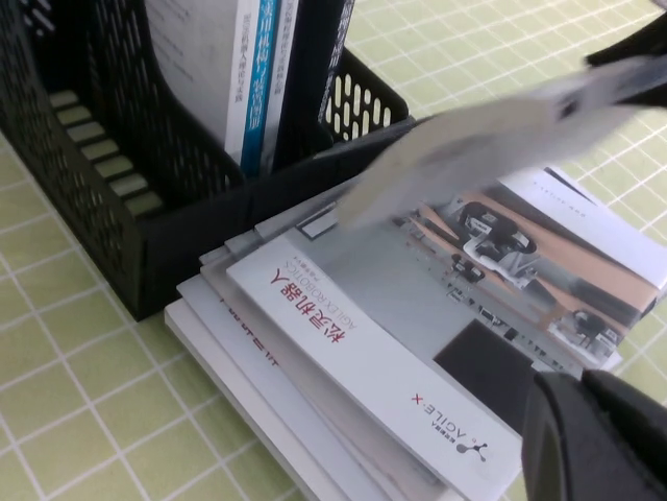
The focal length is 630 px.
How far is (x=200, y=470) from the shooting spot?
40.4 cm

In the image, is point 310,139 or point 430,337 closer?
point 430,337

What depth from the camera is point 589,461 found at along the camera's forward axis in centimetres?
8.4

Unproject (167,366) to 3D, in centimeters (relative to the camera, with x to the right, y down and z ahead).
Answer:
(-11.7, 7.6, 44.3)

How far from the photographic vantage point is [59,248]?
0.485 meters

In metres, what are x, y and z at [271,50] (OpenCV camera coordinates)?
(-0.043, -0.138, 0.425)

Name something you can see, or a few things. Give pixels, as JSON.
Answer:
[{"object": "book", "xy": [489, 132]}]

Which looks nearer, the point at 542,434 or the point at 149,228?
the point at 542,434

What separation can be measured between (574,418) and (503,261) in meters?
0.361

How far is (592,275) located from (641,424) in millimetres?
382

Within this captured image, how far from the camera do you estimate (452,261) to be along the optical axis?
0.439m

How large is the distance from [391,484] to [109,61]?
1.300 feet

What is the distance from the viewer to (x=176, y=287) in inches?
17.02

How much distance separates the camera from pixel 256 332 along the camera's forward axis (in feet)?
1.364

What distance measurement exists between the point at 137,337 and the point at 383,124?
270mm

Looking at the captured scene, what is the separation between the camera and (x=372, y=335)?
15.12 inches

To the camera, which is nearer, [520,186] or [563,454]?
[563,454]

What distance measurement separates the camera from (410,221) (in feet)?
1.491
